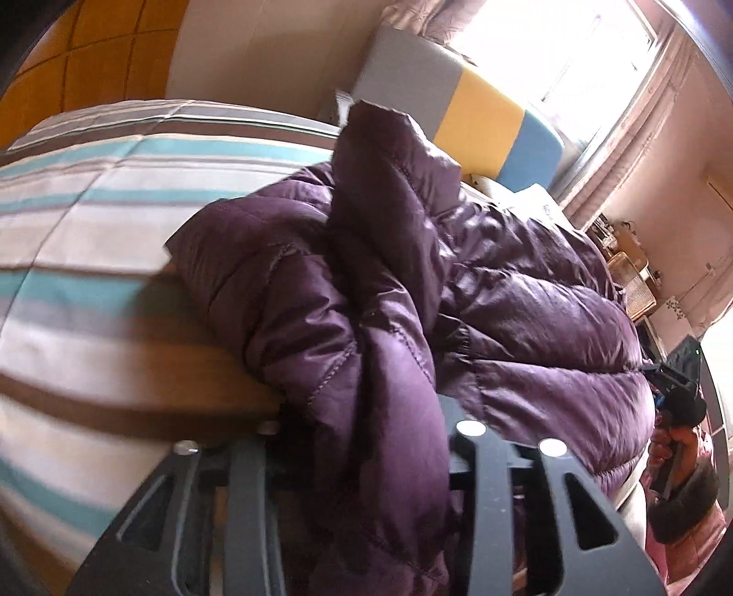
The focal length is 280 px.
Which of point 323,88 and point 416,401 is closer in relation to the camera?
point 416,401

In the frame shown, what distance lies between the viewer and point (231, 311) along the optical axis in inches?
3.70

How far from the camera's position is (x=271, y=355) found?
0.286 feet

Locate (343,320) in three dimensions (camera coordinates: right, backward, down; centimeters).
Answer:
(-0.7, -9.1, 0.6)

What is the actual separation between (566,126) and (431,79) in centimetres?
106.5

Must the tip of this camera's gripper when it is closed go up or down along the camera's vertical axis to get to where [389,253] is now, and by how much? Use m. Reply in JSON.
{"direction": "up", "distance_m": 0.053}

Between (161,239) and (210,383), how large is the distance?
0.10m

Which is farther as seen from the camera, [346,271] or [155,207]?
[155,207]

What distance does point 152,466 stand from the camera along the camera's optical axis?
0.246 ft

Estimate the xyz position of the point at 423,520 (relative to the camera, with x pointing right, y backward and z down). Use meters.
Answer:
(0.015, -0.055, 0.055)

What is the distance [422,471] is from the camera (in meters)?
0.06

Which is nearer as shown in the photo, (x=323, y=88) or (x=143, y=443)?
(x=143, y=443)

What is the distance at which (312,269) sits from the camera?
96 mm

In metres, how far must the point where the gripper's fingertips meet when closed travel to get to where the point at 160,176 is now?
0.23

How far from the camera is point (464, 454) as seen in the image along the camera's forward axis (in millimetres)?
68

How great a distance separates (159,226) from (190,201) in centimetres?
3.5

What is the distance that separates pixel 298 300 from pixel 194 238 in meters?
0.07

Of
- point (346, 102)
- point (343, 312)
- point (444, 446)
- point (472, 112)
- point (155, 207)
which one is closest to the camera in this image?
point (444, 446)

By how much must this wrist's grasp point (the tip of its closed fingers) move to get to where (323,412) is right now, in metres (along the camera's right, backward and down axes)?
(-0.011, 0.058, -0.005)

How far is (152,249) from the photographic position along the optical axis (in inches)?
5.41

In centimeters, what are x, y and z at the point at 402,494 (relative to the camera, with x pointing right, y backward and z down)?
(0.9, -5.7, 4.7)

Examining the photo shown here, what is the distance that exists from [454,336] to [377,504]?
100 millimetres

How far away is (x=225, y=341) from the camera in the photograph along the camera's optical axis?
0.329 feet

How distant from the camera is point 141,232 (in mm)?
141

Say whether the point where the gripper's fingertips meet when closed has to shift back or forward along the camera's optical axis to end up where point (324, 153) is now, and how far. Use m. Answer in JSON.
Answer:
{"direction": "forward", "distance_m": 0.160}

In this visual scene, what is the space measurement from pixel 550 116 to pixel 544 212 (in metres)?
0.91

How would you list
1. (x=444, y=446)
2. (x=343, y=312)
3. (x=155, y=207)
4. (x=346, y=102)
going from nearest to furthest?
(x=444, y=446) < (x=343, y=312) < (x=155, y=207) < (x=346, y=102)
